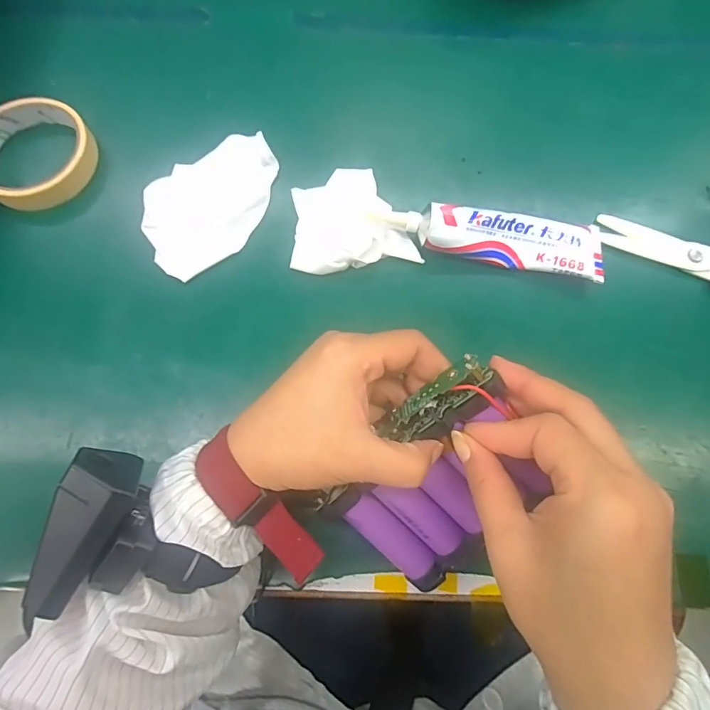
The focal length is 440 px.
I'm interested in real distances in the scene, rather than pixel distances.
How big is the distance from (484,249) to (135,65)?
1.088 feet

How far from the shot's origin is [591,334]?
0.32 metres

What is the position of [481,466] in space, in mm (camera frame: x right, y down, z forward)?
(59, 51, 206)

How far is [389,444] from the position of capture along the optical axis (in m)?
0.20

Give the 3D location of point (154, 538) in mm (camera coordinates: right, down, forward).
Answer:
(-90, 82, 199)

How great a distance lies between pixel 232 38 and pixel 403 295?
288 mm

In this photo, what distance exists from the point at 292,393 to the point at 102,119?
12.34 inches

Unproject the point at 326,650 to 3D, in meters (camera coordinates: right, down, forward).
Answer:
(-0.026, 0.279, 0.419)

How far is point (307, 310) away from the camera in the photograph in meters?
0.32

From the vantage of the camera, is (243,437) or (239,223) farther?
(239,223)

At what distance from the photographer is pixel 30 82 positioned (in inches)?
14.23

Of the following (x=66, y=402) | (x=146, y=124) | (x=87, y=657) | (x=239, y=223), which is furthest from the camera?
(x=146, y=124)

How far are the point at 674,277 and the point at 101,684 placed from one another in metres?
0.43

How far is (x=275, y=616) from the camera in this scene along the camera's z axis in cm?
42.3

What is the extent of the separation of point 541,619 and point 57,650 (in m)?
0.21

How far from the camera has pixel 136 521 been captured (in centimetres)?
19.8

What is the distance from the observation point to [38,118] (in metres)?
0.36

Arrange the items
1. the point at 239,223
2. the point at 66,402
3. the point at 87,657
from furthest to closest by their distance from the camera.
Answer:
the point at 239,223, the point at 66,402, the point at 87,657

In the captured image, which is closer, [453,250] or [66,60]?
[453,250]

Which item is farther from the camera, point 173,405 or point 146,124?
point 146,124

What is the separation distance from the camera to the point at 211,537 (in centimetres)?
21.3

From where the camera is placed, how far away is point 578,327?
1.070ft

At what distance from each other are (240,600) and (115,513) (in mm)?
91
